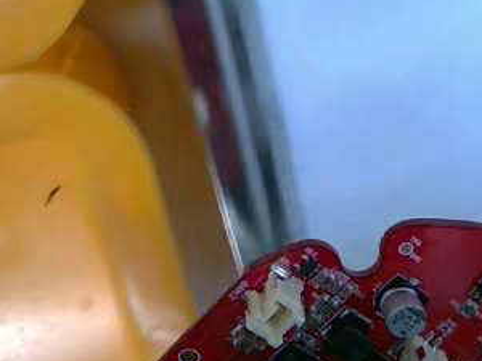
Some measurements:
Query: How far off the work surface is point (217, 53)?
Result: 0.0 cm
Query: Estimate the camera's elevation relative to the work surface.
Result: 18.6 cm
